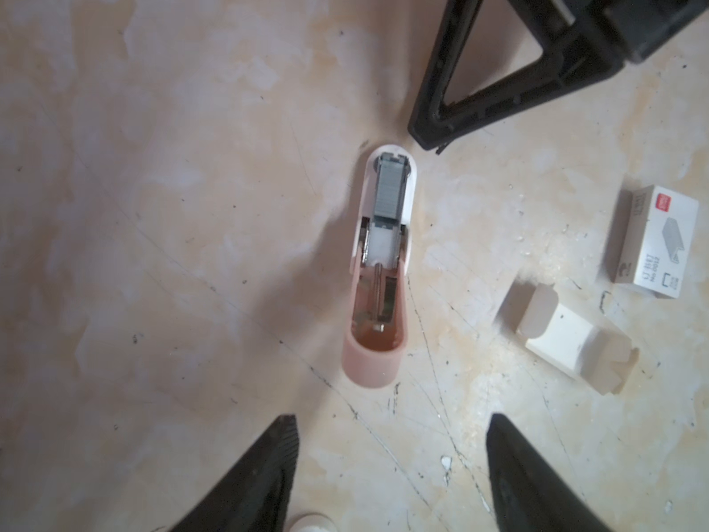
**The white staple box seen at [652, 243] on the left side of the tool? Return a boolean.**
false

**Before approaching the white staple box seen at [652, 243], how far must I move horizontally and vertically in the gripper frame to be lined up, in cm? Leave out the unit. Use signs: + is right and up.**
14.6, 2.1

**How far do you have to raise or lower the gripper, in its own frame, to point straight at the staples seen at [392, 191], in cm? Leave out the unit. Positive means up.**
5.0

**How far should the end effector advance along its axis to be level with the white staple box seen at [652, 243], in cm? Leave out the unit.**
9.1

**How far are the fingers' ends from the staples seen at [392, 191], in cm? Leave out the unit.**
10.0

